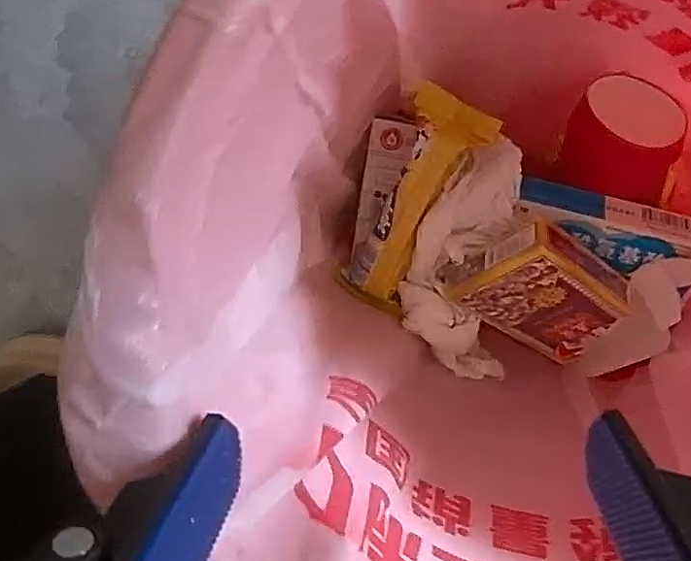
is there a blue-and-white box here Yep.
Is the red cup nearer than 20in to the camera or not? Yep.
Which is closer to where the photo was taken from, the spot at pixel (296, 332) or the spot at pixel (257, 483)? The spot at pixel (257, 483).
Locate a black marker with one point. Black marker not found.
